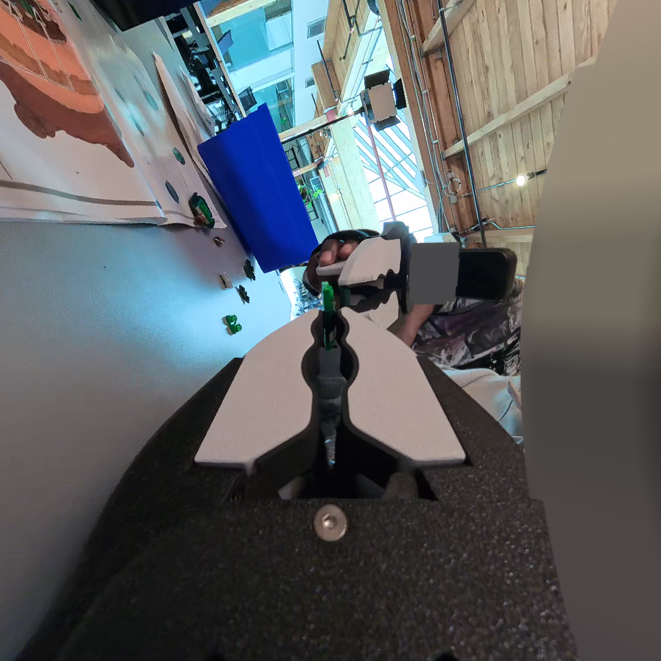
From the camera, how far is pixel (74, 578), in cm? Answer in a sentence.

The depth is 6.5cm.

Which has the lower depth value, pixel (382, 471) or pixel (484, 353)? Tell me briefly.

Closer: pixel (382, 471)

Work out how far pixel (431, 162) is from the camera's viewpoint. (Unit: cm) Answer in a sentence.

It's about 386.7cm away.

